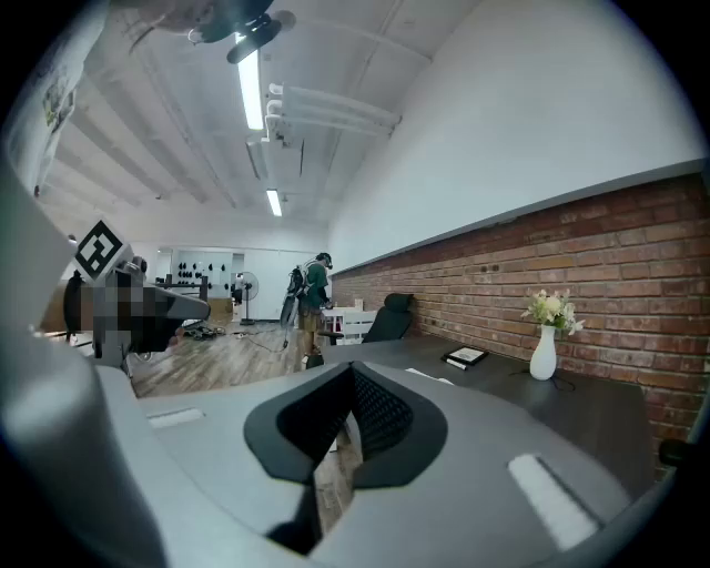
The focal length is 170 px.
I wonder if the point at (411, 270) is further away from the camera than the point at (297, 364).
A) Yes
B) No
B) No
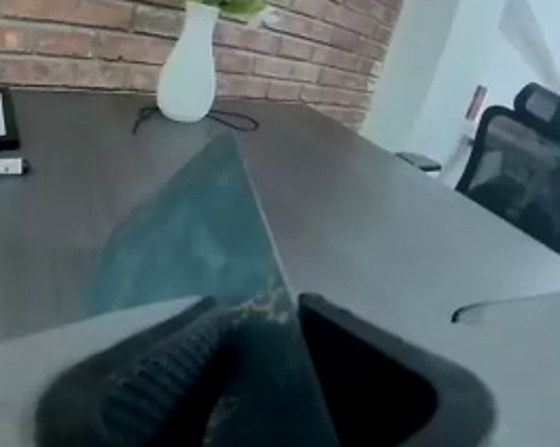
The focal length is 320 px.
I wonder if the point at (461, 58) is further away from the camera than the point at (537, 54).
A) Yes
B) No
B) No
